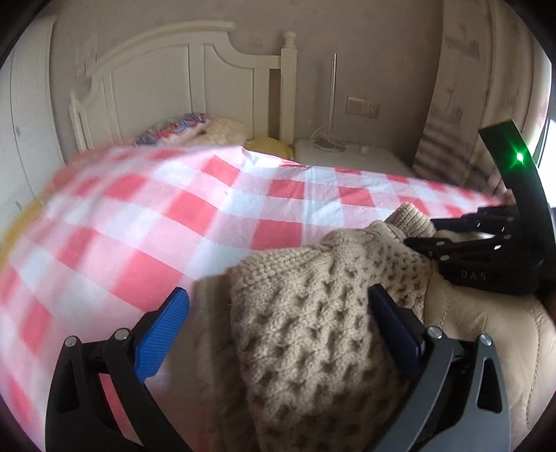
- the surface at x=305, y=101 to the surface at x=313, y=47 straight line: 0.289 m
- est. distance the surface at x=318, y=354 to the surface at x=154, y=186: 0.278 m
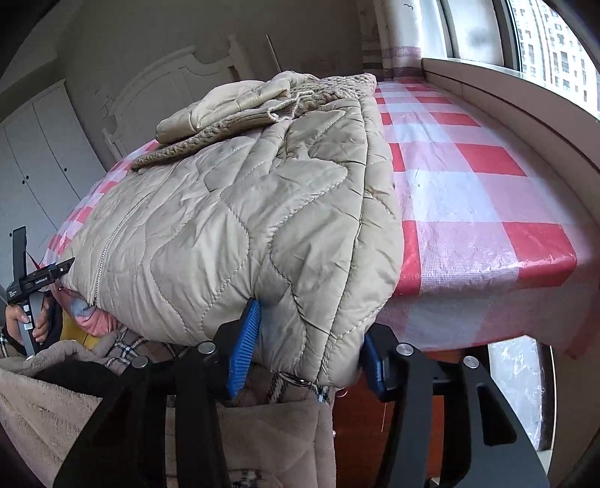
- the surface at x=333, y=63 to the surface at x=488, y=163 straight line: 1.183 m
- est. distance the surface at x=425, y=253 to the surface at x=197, y=144: 0.305 m
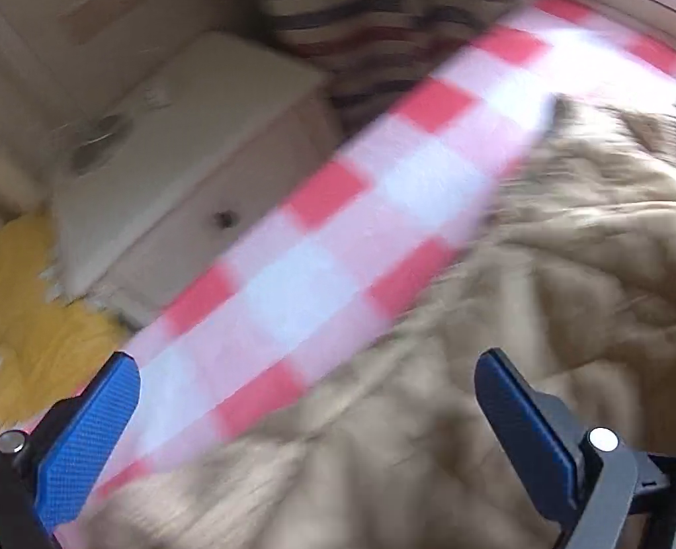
- the surface at x=42, y=42 to the surface at x=93, y=399 straight line: 0.821 m
- est. distance the surface at x=555, y=55 to the surface at x=320, y=457: 0.346 m
